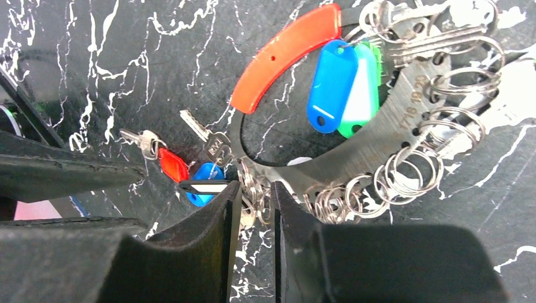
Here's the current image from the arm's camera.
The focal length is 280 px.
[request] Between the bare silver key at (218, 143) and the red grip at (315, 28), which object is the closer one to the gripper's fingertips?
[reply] The bare silver key.
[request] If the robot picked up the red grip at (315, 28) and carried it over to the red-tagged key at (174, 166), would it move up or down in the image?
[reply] Down.
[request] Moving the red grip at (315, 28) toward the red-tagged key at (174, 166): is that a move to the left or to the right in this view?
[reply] Left.
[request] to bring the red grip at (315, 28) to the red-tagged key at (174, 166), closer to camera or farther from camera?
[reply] Farther.
